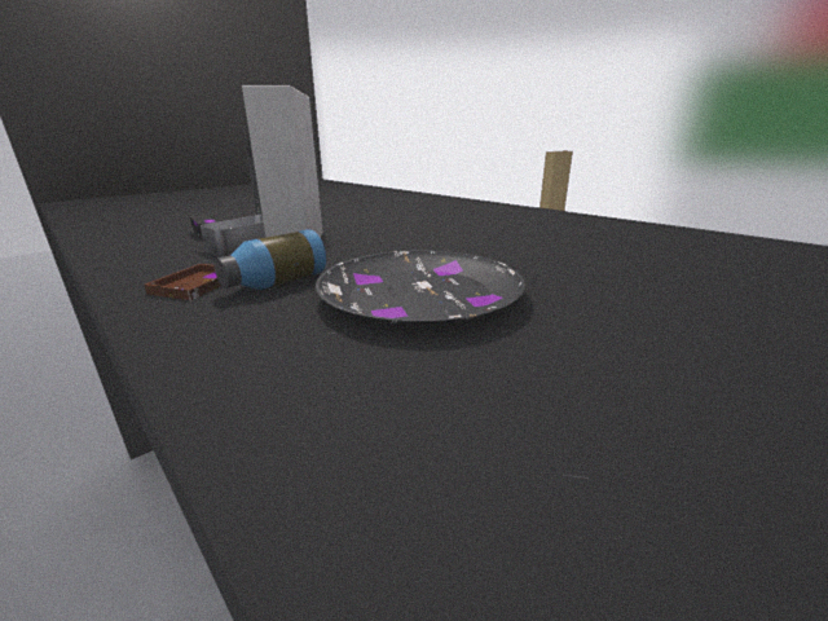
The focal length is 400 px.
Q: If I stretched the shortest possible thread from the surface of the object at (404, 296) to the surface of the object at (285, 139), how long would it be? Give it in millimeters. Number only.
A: 87
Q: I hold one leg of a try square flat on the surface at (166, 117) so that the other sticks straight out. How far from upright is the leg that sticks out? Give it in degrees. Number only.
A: 90
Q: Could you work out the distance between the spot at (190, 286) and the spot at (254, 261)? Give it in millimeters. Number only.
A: 89
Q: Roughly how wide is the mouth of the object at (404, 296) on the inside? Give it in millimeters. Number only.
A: 194
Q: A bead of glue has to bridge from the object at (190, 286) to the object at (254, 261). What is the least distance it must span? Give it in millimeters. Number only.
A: 18
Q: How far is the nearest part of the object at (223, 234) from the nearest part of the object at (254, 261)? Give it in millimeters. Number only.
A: 121
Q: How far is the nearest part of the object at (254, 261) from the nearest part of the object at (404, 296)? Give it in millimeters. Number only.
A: 17
